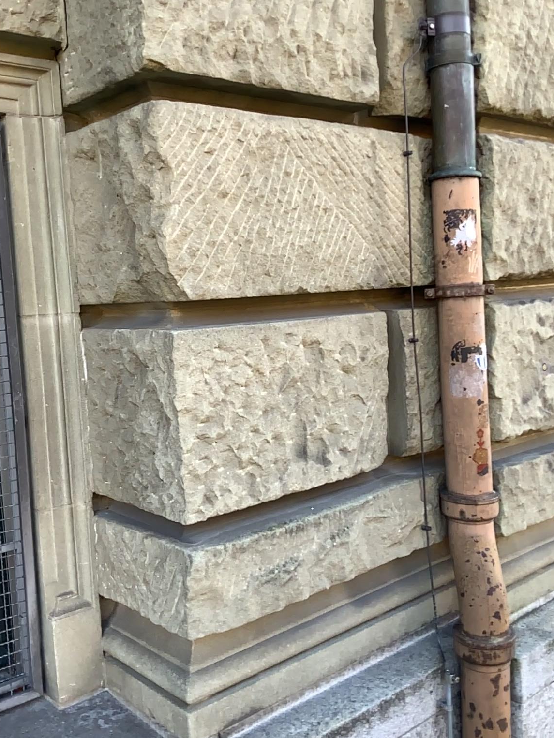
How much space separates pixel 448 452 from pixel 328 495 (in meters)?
0.41

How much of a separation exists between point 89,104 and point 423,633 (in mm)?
1744

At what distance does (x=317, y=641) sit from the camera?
209cm

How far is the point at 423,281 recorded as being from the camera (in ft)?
7.46

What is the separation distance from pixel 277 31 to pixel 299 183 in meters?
0.37

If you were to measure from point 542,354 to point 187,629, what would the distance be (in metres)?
1.40

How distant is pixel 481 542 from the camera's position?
219 centimetres

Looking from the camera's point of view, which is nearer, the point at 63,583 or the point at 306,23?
the point at 306,23

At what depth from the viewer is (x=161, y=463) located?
1.81m

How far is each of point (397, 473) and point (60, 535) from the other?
947 mm

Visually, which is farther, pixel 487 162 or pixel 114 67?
pixel 487 162

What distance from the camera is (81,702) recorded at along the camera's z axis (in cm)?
207

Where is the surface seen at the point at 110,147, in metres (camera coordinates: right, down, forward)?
(-0.41, -0.54, 1.88)

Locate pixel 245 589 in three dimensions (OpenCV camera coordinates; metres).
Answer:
(-0.08, 0.52, 1.85)

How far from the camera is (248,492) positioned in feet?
6.14

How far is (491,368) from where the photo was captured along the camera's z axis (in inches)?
89.7

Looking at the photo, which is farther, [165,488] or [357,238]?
[357,238]

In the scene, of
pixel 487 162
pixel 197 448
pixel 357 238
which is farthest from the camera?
pixel 487 162

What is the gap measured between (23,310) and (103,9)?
774 millimetres

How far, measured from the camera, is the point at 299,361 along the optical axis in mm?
1962

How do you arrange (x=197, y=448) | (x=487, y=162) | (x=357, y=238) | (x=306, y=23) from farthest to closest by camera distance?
1. (x=487, y=162)
2. (x=357, y=238)
3. (x=306, y=23)
4. (x=197, y=448)

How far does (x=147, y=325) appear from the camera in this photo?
1.84 meters

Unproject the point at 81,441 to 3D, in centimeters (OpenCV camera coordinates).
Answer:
(-52, 19, 206)
